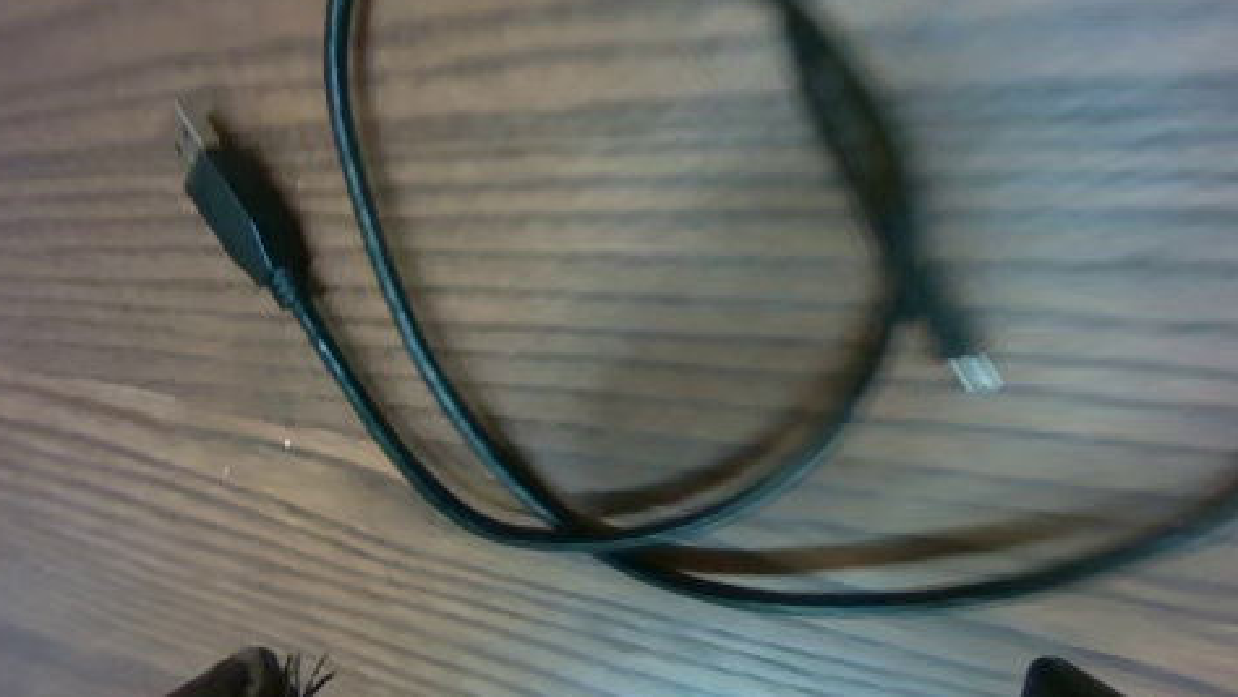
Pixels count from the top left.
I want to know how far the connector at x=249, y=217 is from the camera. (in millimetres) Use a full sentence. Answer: From where the picture was taken, the connector at x=249, y=217 is about 180 millimetres away.
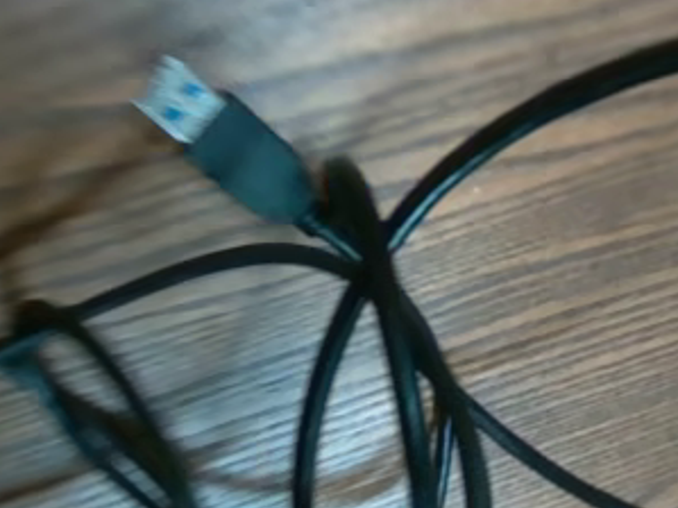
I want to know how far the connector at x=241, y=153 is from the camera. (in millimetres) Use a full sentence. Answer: From where the picture was taken, the connector at x=241, y=153 is about 165 millimetres away.
